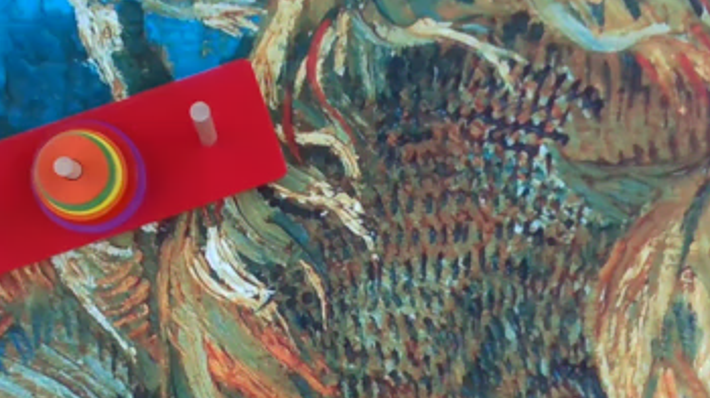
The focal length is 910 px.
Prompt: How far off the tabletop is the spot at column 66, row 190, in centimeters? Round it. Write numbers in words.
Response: five centimetres

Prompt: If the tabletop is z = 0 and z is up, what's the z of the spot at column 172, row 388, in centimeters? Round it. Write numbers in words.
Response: zero centimetres

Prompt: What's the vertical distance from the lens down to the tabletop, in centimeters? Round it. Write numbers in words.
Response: forty-three centimetres

